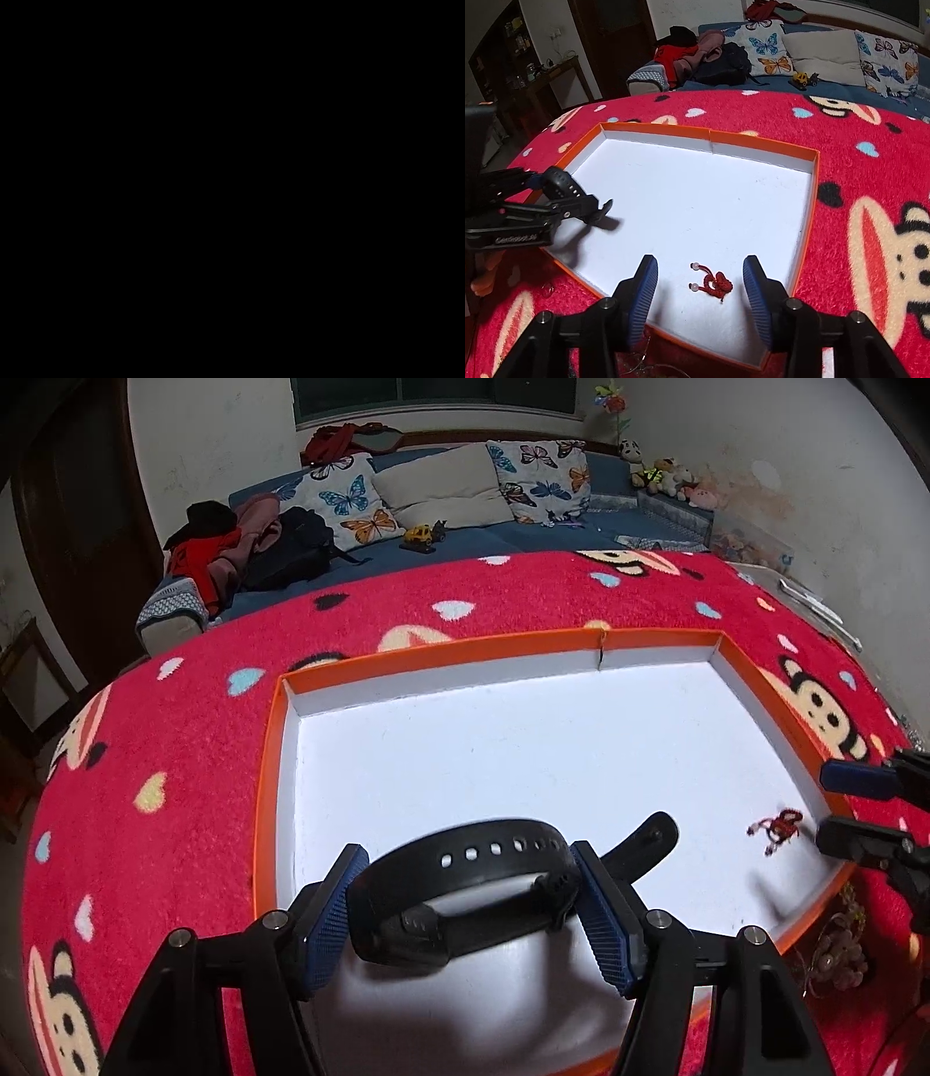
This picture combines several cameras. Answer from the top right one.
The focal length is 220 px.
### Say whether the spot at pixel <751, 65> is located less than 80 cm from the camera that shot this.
No.

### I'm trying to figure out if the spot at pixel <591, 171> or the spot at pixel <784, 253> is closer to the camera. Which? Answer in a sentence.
The spot at pixel <784, 253> is nearer.

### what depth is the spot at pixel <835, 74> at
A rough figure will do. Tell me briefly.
About 115 cm.

